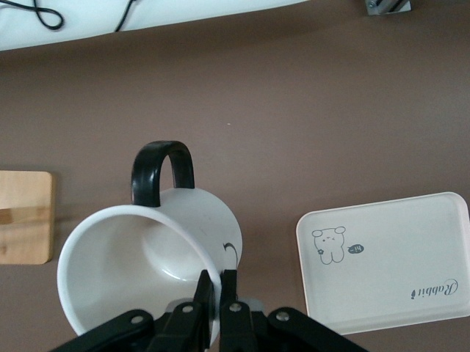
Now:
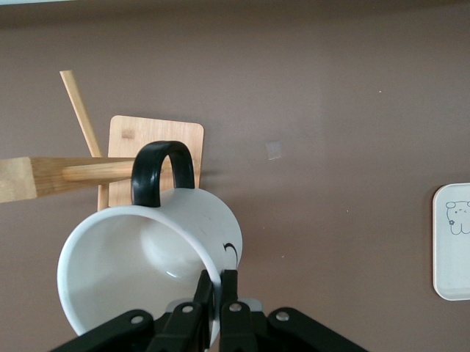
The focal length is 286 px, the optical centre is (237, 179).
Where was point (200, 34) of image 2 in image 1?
[46, 85]
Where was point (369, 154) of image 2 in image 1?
[224, 187]
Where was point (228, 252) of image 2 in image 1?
moved
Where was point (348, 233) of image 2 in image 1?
hidden
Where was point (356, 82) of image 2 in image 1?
[203, 117]
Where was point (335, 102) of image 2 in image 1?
[184, 138]
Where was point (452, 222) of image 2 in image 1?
[321, 251]
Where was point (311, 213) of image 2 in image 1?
hidden
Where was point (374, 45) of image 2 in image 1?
[218, 80]
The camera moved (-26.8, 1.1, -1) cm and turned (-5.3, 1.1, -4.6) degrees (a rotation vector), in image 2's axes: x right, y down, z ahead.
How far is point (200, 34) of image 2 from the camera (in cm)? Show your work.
Same point in image 1: (46, 85)
Lens distortion: small
Corrected for the turn = (46, 85) rotated by (5.3, -1.1, 4.6) degrees = (40, 37)
Shift in x = 40 - 200 = -160 px
Pixels from centre = 40 - 237 = -197 px
Depth = (focal length * move right - pixels from centre * move ahead) / shift = (286 * (-26.8) - (-197) * (-1)) / (-160) = (-7664.8 - 197) / (-160) = -7861.8 / (-160) = 49.1 cm
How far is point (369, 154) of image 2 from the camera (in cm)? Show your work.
Same point in image 1: (224, 187)
Lens distortion: small
Corrected for the turn = (224, 187) rotated by (5.3, -1.1, 4.6) degrees = (219, 159)
Shift in x = 219 - 369 = -150 px
Pixels from centre = 219 - 237 = -18 px
Depth = (focal length * move right - pixels from centre * move ahead) / shift = (286 * (-26.8) - (-18) * (-1)) / (-150) = (-7664.8 - 18) / (-150) = -7682.8 / (-150) = 51.2 cm
